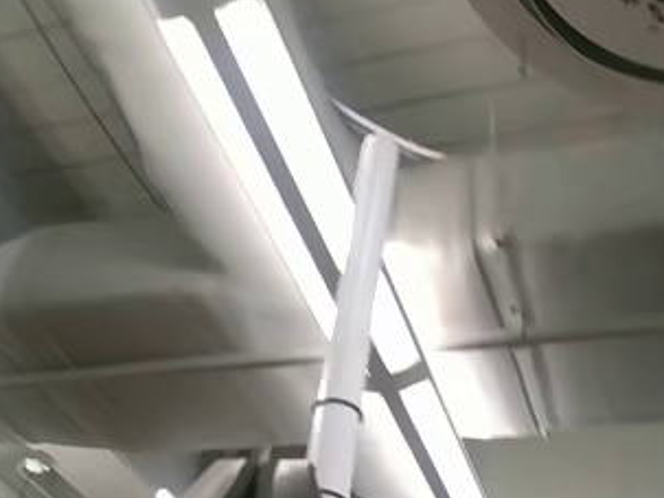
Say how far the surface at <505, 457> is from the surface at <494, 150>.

Roughly 1.39 m in a straight line.

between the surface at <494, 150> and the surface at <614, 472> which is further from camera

The farther one is the surface at <614, 472>.

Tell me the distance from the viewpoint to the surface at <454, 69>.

Roughly 2.12 m.

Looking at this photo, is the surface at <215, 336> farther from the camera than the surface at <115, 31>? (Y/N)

Y.

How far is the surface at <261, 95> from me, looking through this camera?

I'd estimate 1.69 m.

